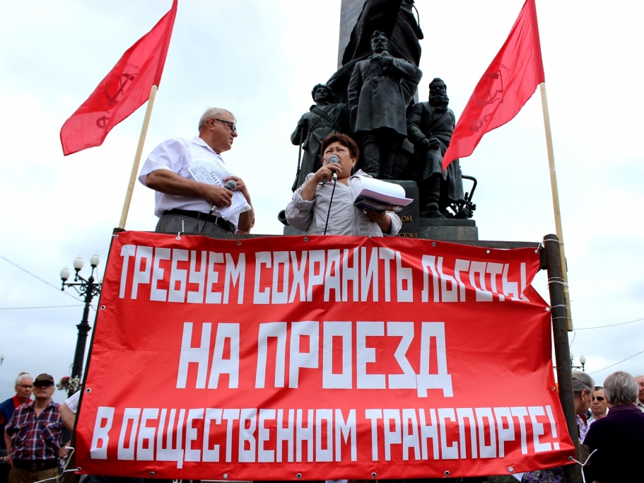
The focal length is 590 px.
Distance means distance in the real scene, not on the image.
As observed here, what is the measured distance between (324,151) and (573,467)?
2.34 m

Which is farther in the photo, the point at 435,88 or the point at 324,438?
the point at 435,88

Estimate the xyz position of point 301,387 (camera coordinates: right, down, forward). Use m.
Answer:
(-0.10, 0.72, 2.87)

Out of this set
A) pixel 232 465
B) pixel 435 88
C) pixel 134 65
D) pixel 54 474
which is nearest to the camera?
pixel 232 465

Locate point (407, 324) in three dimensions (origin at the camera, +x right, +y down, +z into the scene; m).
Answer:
(0.44, 0.43, 3.02)

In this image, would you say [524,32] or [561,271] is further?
[524,32]

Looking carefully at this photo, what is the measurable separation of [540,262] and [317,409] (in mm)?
1458

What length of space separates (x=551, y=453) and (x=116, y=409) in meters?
2.07

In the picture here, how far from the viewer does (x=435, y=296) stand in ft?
10.2

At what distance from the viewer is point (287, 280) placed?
313 centimetres

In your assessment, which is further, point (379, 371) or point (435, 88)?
point (435, 88)

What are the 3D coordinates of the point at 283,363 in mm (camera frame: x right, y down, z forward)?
(-190, 606, 2926)

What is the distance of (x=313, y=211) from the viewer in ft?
12.3

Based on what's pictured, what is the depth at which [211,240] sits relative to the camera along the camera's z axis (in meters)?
3.20

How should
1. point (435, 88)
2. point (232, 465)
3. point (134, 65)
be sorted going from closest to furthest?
1. point (232, 465)
2. point (134, 65)
3. point (435, 88)

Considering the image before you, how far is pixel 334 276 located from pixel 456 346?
2.38 feet

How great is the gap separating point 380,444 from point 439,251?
1091mm

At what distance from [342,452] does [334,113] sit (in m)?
7.83

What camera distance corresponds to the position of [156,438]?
107 inches

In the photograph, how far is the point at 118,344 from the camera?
3.00 m

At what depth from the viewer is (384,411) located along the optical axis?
2792mm

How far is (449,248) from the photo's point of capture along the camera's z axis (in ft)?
10.6

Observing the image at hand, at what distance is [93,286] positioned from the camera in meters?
14.7
